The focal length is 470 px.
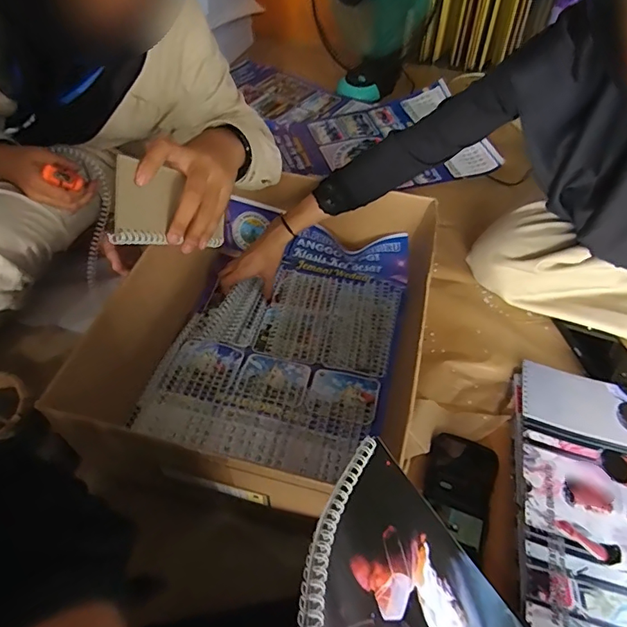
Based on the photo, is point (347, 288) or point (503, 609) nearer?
point (503, 609)

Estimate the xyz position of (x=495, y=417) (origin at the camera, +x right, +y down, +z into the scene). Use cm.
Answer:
(25.3, 14.4, 64.9)

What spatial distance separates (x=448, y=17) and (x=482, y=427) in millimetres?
1234

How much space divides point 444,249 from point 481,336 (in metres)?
0.224

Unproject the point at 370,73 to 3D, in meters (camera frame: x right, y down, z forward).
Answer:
(0.153, -0.639, 1.244)

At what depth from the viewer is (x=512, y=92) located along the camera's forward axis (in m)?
0.580

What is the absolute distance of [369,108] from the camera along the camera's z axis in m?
1.172

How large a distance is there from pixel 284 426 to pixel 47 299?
437 millimetres

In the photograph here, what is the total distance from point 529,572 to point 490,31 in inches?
54.02

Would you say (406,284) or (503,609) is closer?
(503,609)

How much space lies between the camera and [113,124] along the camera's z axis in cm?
74.3

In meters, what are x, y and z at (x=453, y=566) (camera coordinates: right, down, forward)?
(0.105, 0.190, 0.349)

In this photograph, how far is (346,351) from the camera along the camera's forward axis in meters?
0.685

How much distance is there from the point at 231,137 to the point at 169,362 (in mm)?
312

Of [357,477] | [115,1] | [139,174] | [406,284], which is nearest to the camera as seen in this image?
[357,477]

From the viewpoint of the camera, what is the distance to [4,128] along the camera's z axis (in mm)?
723

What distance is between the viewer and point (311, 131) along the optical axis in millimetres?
1125

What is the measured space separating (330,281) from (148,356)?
316mm

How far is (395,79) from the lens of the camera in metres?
1.314

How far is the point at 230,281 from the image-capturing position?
0.710 meters

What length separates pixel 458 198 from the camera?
37.78 inches

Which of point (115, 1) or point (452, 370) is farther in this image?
point (452, 370)

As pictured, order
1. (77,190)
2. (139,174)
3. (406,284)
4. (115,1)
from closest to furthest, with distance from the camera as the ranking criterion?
(139,174), (115,1), (77,190), (406,284)
